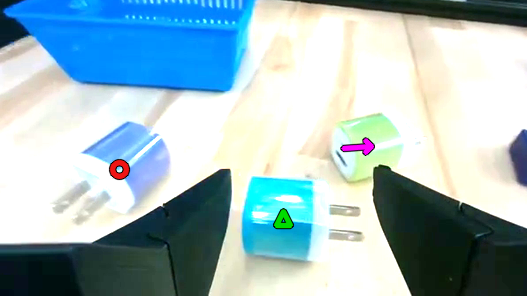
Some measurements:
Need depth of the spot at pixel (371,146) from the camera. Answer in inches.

5.8 in

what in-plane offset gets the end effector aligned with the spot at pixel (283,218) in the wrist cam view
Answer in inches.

Left by 0.4 in, then down by 0.6 in

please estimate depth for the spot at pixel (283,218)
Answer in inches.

4.4 in

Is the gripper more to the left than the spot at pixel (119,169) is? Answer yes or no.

No

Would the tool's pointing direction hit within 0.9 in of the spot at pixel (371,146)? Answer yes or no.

No

